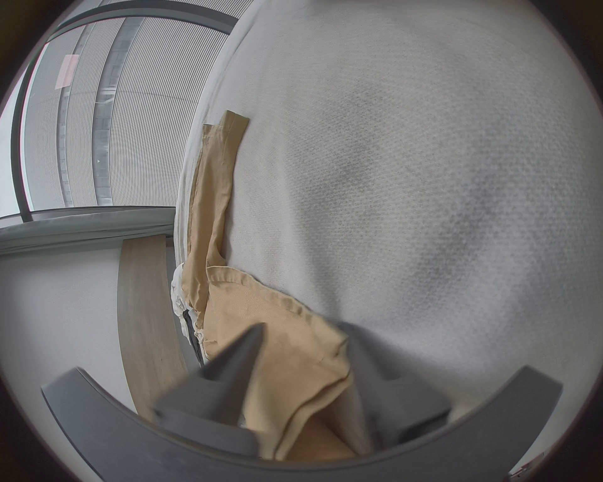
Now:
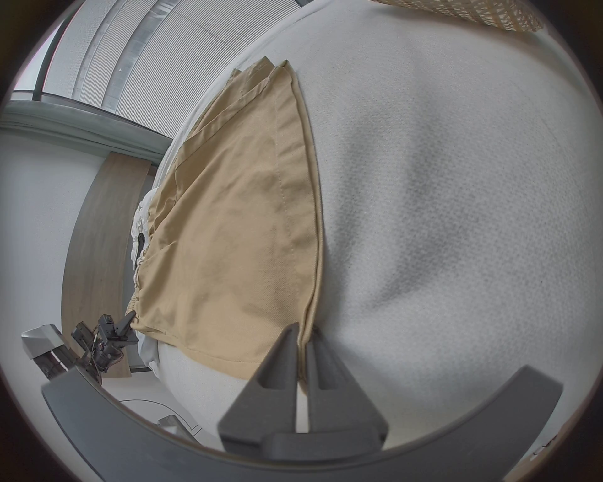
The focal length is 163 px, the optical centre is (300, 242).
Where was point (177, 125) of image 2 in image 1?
[174, 192]
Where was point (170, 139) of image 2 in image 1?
[173, 208]
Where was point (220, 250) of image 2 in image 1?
[293, 359]
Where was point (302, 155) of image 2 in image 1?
moved
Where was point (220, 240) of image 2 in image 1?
[289, 350]
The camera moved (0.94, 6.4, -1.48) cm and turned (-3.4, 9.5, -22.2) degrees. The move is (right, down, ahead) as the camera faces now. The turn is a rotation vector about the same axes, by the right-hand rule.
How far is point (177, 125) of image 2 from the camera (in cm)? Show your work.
Match in image 1: (174, 192)
Lens distortion: too large to triangulate
Estimated depth: about 88.0 cm
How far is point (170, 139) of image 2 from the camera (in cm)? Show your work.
Match in image 1: (173, 208)
Lens distortion: too large to triangulate
Estimated depth: about 90.7 cm
